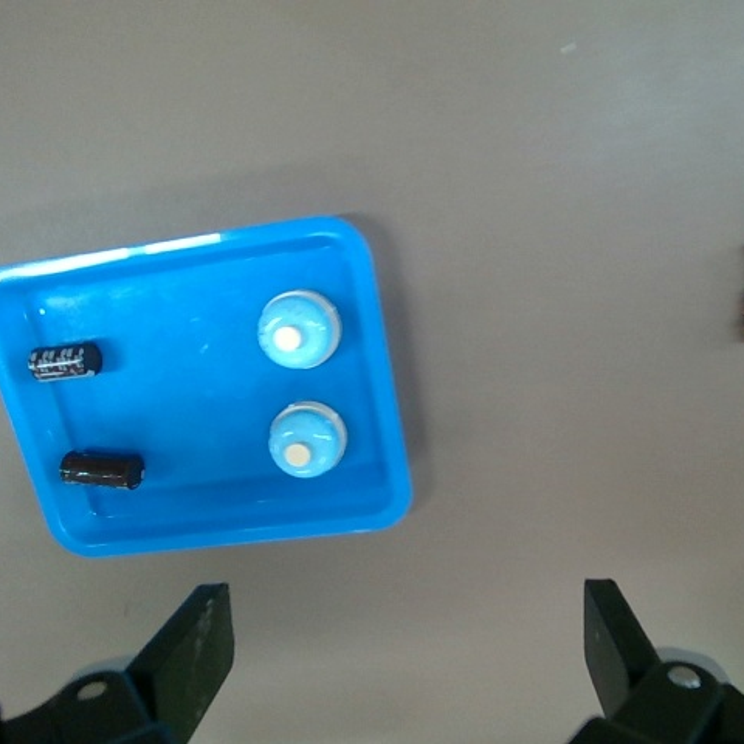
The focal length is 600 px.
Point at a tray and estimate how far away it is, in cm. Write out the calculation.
Pixel: (186, 394)
Endpoints: (166, 242), (215, 544)
Span in the image = √((215 − 166)² + (544 − 242)²) = 306 px
Real span ≈ 26.3 cm
Depth = focal length × real span / span in the image = 600 × 26.3 / 306 = 51.6 cm
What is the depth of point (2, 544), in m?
0.579
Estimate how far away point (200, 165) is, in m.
0.472
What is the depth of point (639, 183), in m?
0.455
